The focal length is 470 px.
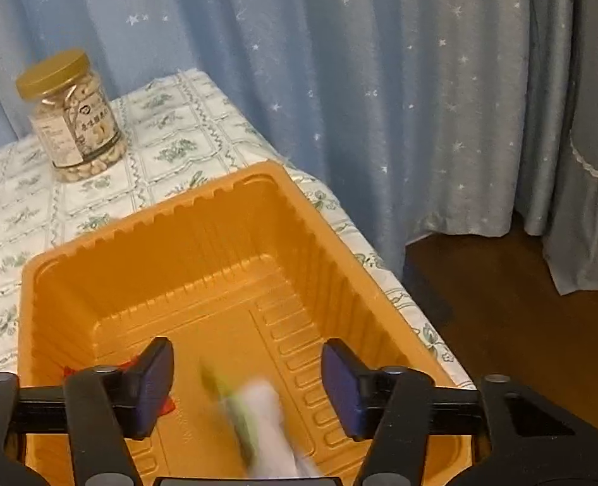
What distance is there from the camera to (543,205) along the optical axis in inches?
48.88

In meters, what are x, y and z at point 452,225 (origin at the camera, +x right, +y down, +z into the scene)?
(0.461, -0.051, 1.364)

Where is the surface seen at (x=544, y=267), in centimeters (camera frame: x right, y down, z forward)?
(73.7, 7.2, 128.0)

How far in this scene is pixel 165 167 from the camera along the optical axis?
0.502 metres

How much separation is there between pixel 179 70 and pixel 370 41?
1.140 feet

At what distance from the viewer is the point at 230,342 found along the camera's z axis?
1.051ft

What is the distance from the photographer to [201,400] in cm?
28.9

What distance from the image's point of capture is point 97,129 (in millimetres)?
500

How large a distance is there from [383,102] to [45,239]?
2.254 ft

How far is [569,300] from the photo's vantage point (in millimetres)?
1178

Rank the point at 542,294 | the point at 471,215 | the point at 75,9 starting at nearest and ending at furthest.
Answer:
the point at 75,9
the point at 542,294
the point at 471,215

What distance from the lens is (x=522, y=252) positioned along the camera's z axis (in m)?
1.335

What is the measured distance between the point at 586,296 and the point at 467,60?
73.4cm

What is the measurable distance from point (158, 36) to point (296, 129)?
1.241ft

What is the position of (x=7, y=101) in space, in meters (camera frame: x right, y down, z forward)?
(-0.476, -0.236, 0.650)

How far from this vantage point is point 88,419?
0.072 meters

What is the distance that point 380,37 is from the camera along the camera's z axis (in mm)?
831

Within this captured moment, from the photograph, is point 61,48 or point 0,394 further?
point 61,48

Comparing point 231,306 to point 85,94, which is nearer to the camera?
point 231,306

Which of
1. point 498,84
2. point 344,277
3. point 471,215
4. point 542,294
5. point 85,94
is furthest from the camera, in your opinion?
point 471,215

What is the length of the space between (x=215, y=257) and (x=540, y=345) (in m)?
1.049

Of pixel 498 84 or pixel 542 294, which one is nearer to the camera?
pixel 498 84

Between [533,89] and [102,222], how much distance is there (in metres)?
1.093
